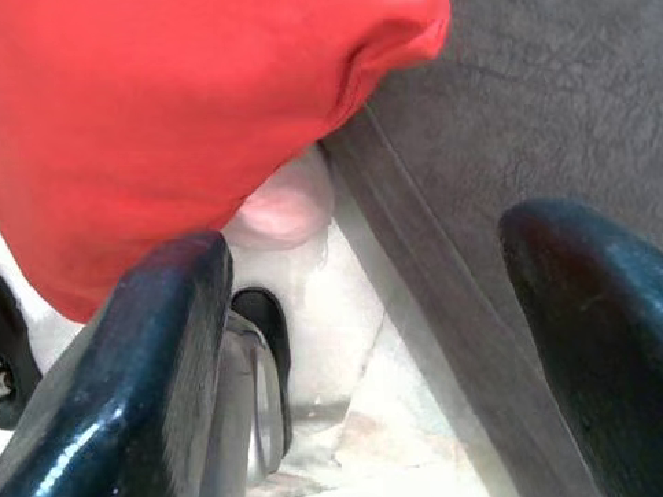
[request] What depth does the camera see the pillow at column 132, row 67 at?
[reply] Maybe 0.163 m.
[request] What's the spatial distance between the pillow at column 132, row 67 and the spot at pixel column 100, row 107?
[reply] Estimated: 0.021 m.
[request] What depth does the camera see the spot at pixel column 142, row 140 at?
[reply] That's 0.182 m.
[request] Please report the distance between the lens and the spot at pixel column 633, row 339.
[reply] I'd say 0.068 m.
